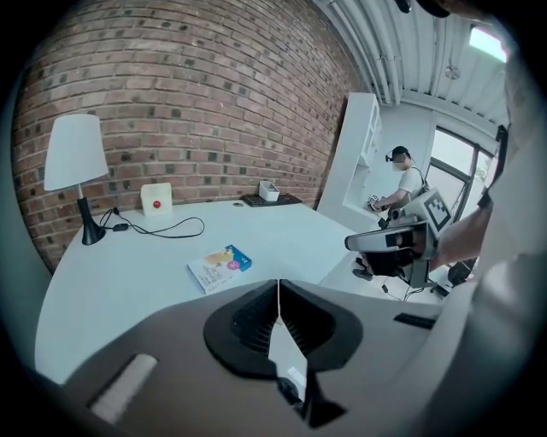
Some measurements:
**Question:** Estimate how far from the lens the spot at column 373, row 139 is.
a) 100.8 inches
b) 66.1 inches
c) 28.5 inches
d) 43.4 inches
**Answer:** d

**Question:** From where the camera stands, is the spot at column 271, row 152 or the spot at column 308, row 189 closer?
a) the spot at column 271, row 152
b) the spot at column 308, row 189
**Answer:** a

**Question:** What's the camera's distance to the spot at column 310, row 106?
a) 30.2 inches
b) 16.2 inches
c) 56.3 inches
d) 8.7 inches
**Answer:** a

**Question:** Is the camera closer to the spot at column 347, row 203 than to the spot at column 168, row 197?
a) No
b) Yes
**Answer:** a

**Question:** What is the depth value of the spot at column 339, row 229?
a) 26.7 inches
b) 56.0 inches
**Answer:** a

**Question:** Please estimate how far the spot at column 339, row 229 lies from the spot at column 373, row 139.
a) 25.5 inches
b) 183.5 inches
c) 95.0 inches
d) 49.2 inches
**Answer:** d

